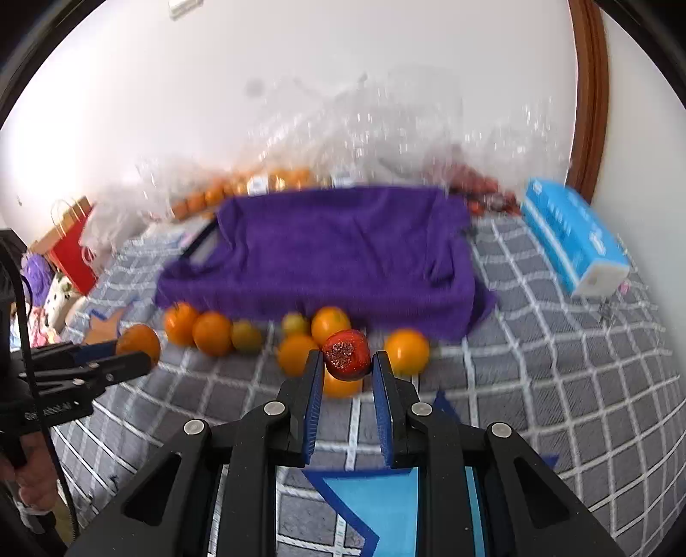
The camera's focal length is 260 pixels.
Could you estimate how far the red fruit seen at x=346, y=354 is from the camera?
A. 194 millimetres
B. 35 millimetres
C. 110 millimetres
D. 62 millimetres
C.
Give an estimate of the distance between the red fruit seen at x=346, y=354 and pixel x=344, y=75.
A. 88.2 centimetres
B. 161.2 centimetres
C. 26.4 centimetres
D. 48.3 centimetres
D.
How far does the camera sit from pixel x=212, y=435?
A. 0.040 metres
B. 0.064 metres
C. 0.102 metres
B.
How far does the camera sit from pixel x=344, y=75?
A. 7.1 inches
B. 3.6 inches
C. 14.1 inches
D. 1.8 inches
C.
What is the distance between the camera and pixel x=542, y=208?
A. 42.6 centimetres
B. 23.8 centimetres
B.
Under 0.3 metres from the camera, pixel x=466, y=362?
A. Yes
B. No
A.
